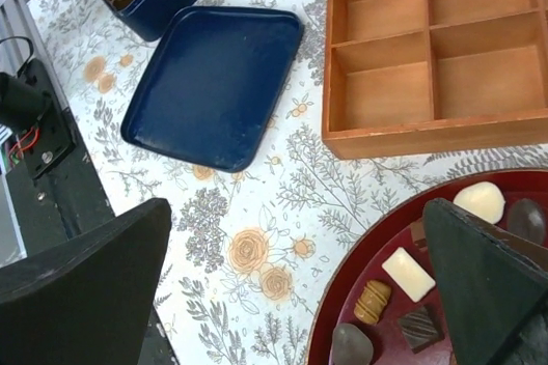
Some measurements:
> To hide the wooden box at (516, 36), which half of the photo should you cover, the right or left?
right
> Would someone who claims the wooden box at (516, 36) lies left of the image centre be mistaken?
yes
